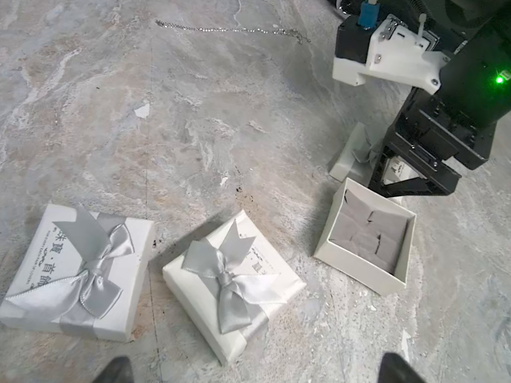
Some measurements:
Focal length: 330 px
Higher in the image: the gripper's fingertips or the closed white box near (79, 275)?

The closed white box near (79, 275).

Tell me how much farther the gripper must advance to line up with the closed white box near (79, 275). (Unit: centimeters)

9.8 centimeters.

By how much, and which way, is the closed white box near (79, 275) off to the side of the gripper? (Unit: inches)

Left by 4.3 inches.

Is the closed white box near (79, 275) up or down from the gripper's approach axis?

Down.

